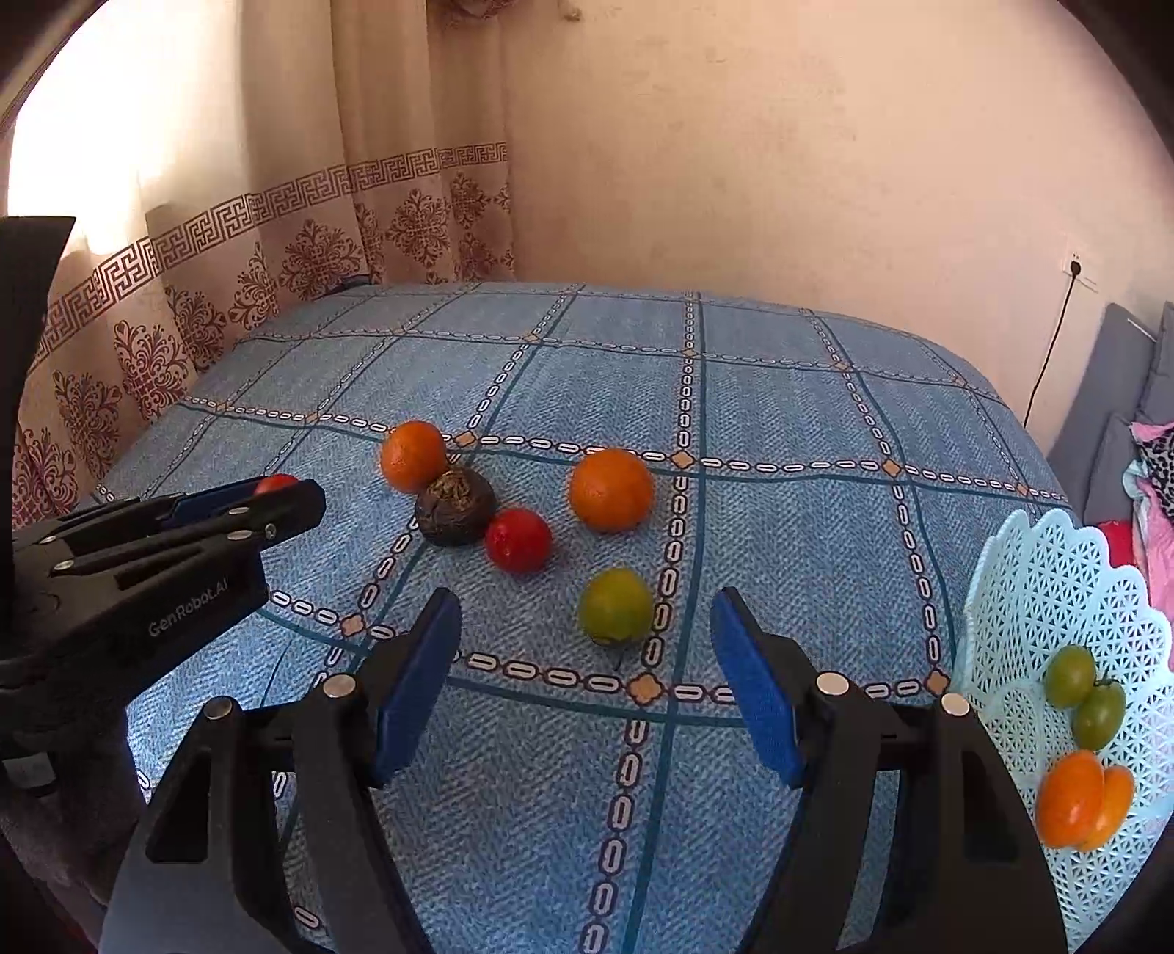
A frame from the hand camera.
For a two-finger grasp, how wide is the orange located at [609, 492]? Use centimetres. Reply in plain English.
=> About 3.7 cm, judging by the image.
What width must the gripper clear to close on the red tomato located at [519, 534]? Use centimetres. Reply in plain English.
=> 2.8 cm wide.
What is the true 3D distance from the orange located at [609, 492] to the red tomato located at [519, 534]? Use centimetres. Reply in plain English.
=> Close to 4.2 cm.
